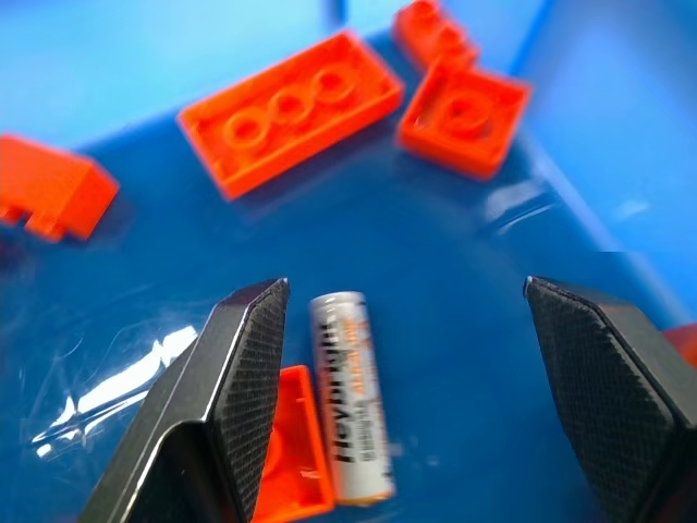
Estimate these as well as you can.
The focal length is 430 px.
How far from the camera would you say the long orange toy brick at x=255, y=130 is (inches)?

5.8 in

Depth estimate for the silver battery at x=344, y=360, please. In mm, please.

118 mm

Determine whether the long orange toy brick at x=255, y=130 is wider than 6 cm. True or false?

false

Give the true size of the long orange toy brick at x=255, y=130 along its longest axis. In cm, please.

7.2 cm

